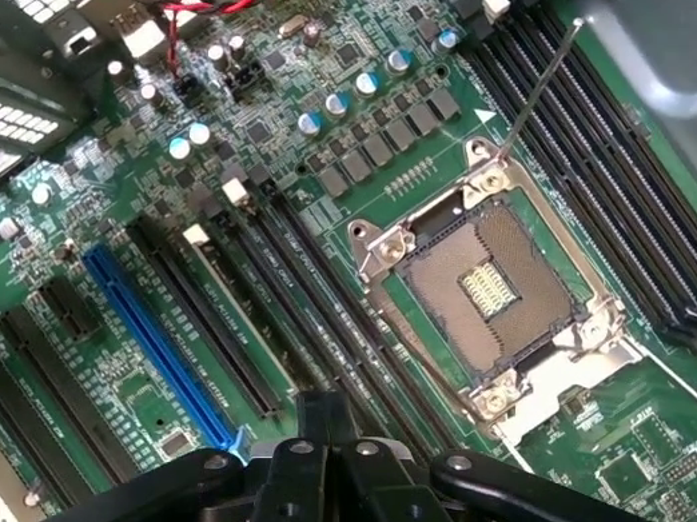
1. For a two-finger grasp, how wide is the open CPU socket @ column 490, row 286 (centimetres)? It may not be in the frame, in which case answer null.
7.7 cm.
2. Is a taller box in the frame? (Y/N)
N.
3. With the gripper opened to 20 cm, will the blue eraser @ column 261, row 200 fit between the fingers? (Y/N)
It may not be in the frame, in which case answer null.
null
